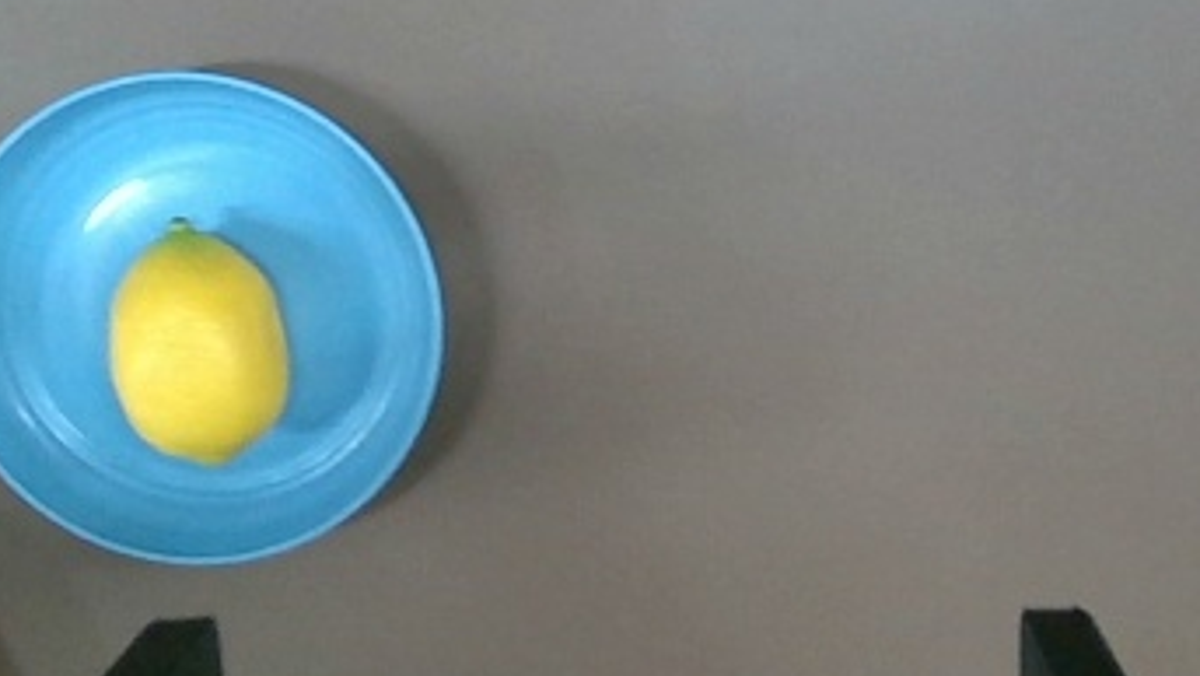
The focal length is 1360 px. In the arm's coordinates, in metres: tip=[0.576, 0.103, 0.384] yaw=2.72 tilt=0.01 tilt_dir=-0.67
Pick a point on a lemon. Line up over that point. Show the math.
Lemon: at (197, 341)
Going straight down, the gripper lands at: (684, 178)
Gap right in the image ≈ -0.176 m
Gap up in the image ≈ -0.048 m
Image right, in the arm's axes = (cos(yaw), sin(yaw)) = (cos(2.72), sin(2.72)) = (-0.912, 0.409)
Image up, in the arm's axes = (-sin(yaw), cos(yaw)) = (-0.409, -0.912)
Move = gap right · image right + gap up · image up = -0.176 · (-0.912, 0.409) + (-0.048) · (-0.409, -0.912) = (0.180, -0.028) m
Target = tip + move = (0.576, 0.103) + (0.180, -0.028) = (0.756, 0.075) m
Length of the move = √(0.180² + (-0.028)²) = 0.182 m
Lined up before the move (within 0.02 m)? 0.182 ≥ 0.02, so no
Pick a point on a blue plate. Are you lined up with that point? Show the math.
Blue plate: at (134, 152)
Going straight down, the gripper lands at: (684, 178)
Gap right in the image ≈ -0.216 m
Gap up in the image ≈ 0.015 m
Image right, in the arm's axes = (cos(yaw), sin(yaw)) = (cos(2.72), sin(2.72)) = (-0.912, 0.409)
Image up, in the arm's axes = (-sin(yaw), cos(yaw)) = (-0.409, -0.912)
Move = gap right · image right + gap up · image up = -0.216 · (-0.912, 0.409) + 0.015 · (-0.409, -0.912) = (0.191, -0.102) m
Target = tip + move = (0.576, 0.103) + (0.191, -0.102) = (0.767, 0.001) m
Length of the move = √(0.191² + (-0.102)²) = 0.217 m
Lined up (within 0.02 m)? 0.217 ≥ 0.02, so no
